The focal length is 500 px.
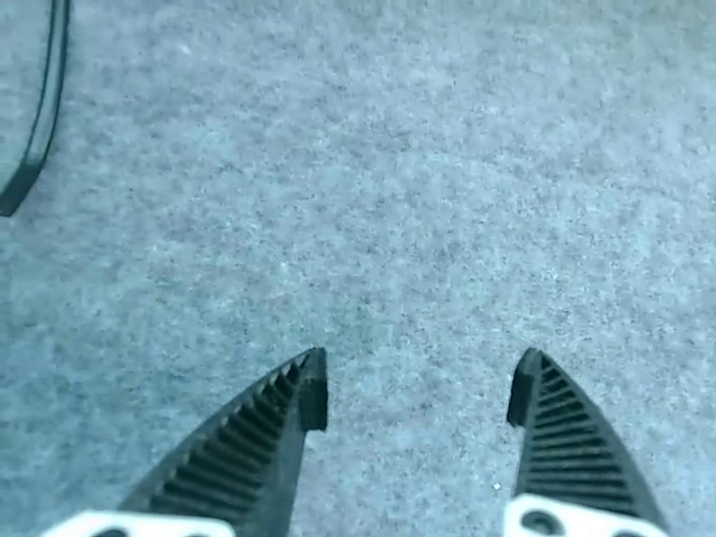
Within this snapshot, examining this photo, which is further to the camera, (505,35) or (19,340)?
(505,35)

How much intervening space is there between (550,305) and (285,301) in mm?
96

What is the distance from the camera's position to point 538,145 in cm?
20.5

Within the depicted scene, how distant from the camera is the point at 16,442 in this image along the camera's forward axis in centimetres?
13.1

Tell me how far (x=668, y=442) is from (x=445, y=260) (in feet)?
0.342

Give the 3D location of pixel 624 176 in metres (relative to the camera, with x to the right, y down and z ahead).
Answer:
(0.107, -0.040, 0.213)

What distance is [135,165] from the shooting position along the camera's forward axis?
0.159m

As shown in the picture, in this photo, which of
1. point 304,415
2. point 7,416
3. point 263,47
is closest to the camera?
point 304,415

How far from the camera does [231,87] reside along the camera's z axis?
0.175 meters

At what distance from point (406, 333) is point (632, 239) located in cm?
10.6

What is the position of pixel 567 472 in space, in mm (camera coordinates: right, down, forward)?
(33, 34, 86)

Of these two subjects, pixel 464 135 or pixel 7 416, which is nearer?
pixel 7 416

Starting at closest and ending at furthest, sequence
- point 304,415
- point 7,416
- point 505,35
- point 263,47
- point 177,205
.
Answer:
point 304,415 < point 7,416 < point 177,205 < point 263,47 < point 505,35

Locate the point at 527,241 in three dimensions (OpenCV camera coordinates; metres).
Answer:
(0.059, -0.011, 0.191)

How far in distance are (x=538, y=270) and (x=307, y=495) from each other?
0.112m

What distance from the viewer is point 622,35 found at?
0.781ft

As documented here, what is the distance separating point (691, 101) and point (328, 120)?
178mm

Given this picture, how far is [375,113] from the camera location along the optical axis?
18.8 cm

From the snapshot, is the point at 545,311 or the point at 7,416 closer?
the point at 7,416

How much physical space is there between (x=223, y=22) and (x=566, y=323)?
0.542 ft

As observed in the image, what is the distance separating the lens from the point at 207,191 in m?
0.163

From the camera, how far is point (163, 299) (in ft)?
0.493

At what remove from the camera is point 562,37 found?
226mm
